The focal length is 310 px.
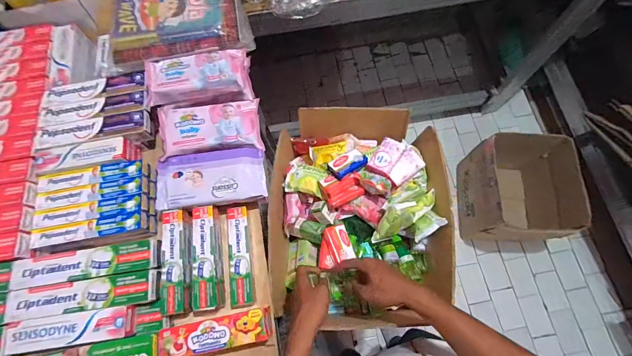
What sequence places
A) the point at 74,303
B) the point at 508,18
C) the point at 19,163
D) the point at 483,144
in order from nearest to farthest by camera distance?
the point at 74,303
the point at 19,163
the point at 483,144
the point at 508,18

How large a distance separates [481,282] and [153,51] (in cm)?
136.7

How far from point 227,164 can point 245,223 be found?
11.2 centimetres

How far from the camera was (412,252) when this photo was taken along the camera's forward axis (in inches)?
26.39

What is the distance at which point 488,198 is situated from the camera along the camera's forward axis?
1.13m

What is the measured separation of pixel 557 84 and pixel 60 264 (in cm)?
176.0

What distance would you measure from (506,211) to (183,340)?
144.7 cm

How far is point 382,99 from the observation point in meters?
1.59

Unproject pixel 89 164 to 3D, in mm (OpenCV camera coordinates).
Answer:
(-418, -24, 572)

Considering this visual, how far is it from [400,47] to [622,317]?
4.919ft

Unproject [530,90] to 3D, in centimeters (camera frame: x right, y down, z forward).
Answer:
(106.2, -43.1, 154.9)

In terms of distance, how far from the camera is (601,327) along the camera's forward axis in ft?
3.96

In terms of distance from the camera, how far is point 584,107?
4.063ft

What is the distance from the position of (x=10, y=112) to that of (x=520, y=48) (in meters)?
1.70

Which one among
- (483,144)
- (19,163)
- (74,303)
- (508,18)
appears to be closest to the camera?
(74,303)

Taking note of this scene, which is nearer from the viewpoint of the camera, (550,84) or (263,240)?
(263,240)

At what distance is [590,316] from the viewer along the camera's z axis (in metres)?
1.21

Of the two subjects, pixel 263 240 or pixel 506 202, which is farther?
pixel 506 202

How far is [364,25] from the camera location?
158.4cm

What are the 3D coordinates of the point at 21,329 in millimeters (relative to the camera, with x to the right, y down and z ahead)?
(-448, 230, 469)

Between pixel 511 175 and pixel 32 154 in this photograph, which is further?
pixel 511 175

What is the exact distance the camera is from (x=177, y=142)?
56.4 cm

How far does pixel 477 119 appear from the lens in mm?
1551
